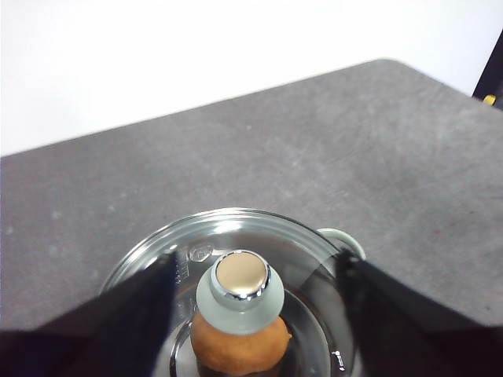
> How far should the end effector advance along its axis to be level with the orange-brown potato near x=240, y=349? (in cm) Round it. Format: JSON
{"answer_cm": 12}
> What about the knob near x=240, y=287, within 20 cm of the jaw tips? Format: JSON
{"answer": true}
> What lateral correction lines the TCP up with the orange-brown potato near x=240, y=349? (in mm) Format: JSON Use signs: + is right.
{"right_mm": -14}
